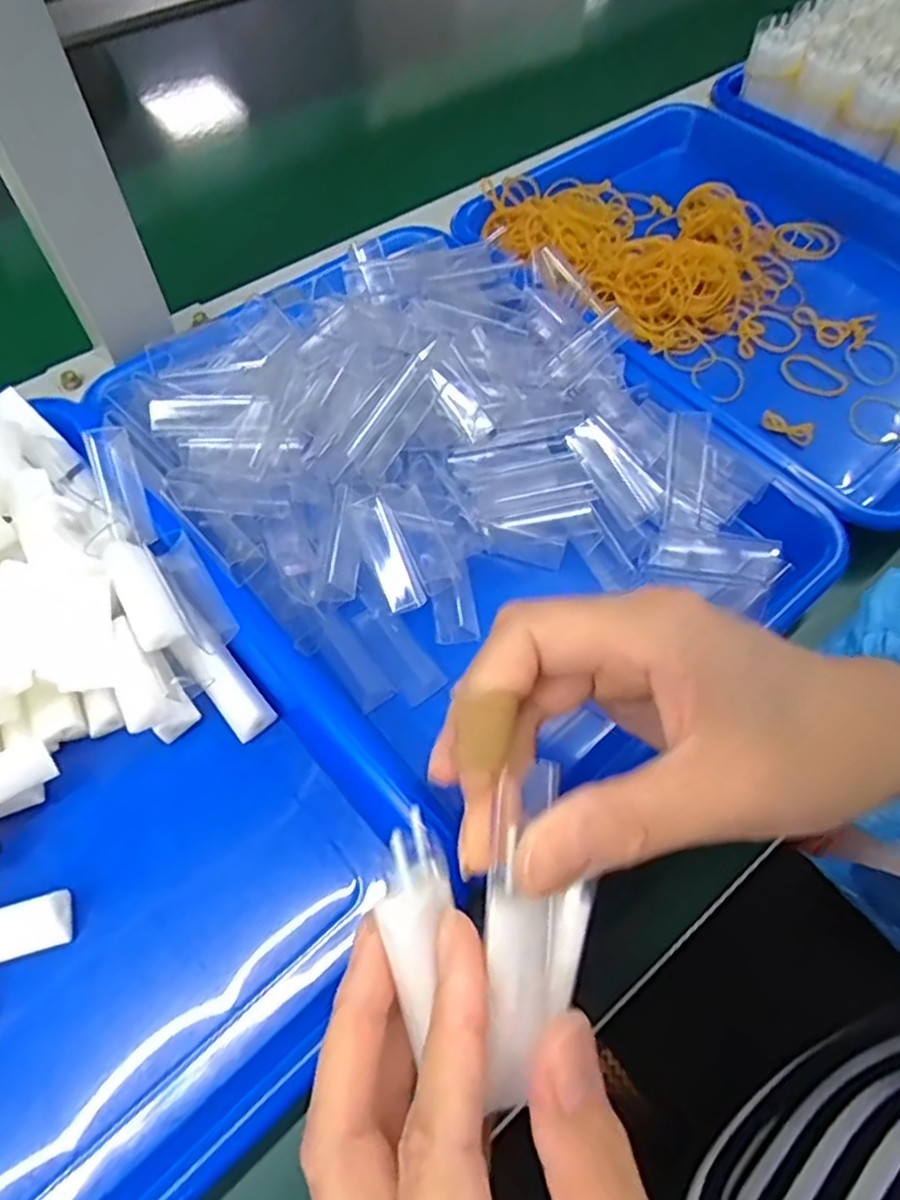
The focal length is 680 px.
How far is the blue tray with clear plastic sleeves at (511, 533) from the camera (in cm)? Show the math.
Endpoints: (94, 387), (846, 552)
Real size: about 37.6 cm
Apparent size = sqrt((846 - 94)^2 + (552 - 387)^2) = 770 px
Depth = focal length * real size / apparent size = 680 * 37.6 / 770 = 33.2 cm
